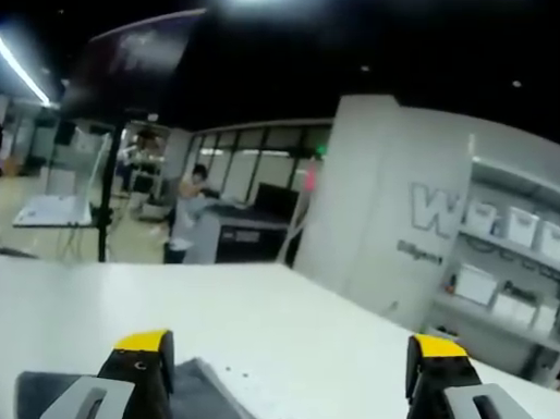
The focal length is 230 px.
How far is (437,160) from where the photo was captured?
2.072 metres

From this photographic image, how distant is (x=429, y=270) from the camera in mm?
1970

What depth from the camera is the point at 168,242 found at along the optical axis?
2351 mm

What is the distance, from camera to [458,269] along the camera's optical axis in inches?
60.68

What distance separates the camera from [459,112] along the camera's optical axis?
1.897 meters

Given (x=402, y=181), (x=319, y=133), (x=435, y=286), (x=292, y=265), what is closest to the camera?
(x=435, y=286)

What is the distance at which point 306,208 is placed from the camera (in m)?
2.787

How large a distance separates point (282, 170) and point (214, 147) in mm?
2509

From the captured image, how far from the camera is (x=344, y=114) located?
2.714m

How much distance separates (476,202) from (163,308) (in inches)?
83.79

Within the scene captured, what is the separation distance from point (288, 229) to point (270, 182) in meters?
1.670

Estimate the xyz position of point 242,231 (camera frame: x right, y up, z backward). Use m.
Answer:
(-0.392, -0.225, -2.382)

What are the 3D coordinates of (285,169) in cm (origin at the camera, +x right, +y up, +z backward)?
(10.7, 72.5, -410.6)

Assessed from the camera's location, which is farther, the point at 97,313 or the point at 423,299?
the point at 423,299

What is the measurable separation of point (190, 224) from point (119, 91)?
2.082 m

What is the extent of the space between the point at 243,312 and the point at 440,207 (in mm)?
2310

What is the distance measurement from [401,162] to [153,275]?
101.74 inches

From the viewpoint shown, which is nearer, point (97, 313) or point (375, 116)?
point (97, 313)

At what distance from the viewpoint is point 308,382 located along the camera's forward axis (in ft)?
1.135

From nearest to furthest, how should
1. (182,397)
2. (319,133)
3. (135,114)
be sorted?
(182,397)
(135,114)
(319,133)

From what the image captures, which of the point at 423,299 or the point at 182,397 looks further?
the point at 423,299

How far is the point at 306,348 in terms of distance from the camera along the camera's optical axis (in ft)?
1.524

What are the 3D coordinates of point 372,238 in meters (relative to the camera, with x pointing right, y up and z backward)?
(1.039, -0.319, -2.447)
